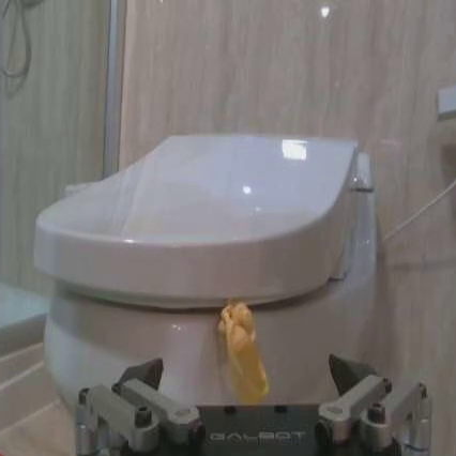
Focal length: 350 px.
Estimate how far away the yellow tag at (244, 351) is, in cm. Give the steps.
Actual size: about 2.9 cm
Edge pixels: (225, 356), (257, 349)
Size in the image = sqrt((257 - 225)^2 + (356 - 349)^2) = 33 px
Distance = focal length * actual size / size in the image = 350 * 2.9 / 33 = 30.8 cm
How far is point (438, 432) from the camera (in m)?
0.77
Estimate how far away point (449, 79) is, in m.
0.82
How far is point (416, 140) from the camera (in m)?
0.85
